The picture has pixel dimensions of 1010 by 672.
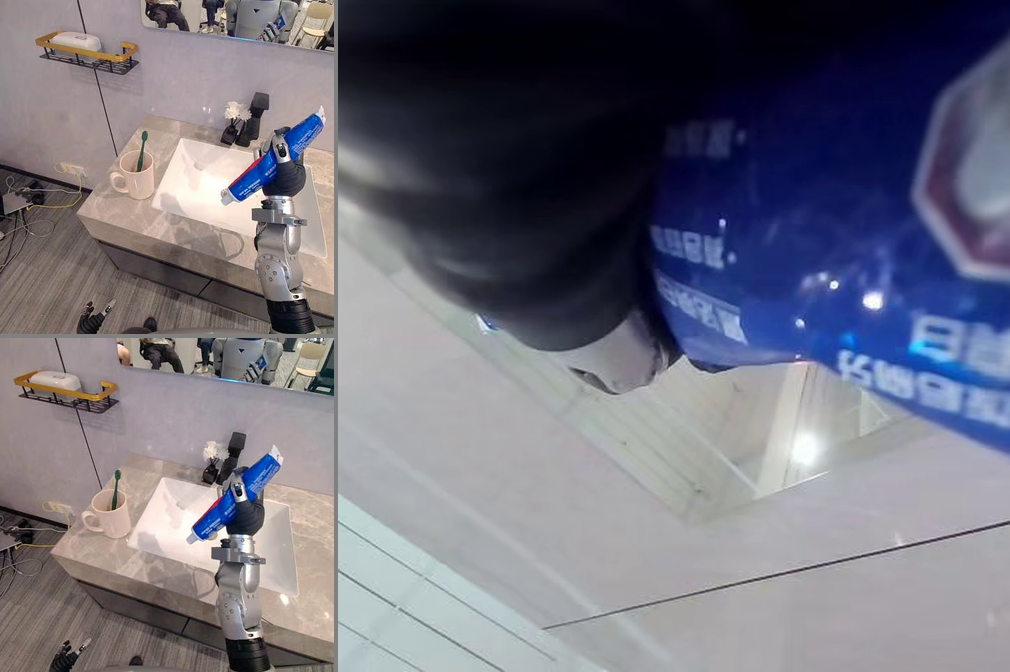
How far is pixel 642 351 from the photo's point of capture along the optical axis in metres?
0.088

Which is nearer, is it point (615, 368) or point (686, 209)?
point (686, 209)

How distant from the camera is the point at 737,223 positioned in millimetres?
62

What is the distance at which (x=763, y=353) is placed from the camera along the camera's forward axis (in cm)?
6.9

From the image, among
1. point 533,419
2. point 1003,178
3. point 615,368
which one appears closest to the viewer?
point 1003,178

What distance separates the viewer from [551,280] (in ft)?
0.232

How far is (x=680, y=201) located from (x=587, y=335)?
0.029 m

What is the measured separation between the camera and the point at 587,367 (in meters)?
0.087

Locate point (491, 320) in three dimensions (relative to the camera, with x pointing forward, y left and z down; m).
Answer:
(0.076, 0.031, -0.003)

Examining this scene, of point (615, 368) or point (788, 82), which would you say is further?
point (615, 368)

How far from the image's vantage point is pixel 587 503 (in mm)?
788

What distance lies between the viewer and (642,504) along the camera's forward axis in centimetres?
74.6

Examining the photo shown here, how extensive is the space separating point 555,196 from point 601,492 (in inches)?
30.16

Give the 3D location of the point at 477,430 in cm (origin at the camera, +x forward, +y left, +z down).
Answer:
(76.8, 34.5, 16.7)

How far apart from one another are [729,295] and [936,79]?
37 mm

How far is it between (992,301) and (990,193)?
1.1cm

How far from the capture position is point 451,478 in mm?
880

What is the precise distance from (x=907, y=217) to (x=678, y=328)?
0.045 m

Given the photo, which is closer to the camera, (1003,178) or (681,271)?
(1003,178)

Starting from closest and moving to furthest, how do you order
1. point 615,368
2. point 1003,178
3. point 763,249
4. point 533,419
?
point 1003,178, point 763,249, point 615,368, point 533,419

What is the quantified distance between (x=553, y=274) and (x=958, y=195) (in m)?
0.056

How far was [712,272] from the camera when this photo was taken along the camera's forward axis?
68 mm

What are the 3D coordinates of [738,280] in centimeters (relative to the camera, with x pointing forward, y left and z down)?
(6.4, -1.0, -0.8)
